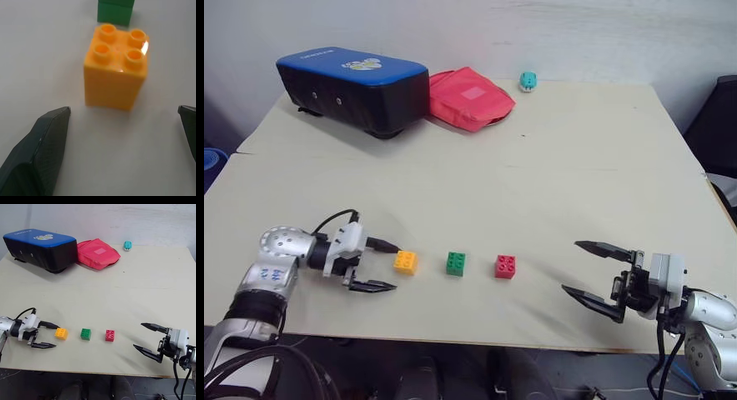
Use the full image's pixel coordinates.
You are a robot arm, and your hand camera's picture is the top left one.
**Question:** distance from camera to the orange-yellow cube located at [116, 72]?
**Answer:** ~3.1 in.

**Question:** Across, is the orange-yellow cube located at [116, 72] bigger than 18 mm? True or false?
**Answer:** True.

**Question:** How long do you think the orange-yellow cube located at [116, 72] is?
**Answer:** ~1.8 in.

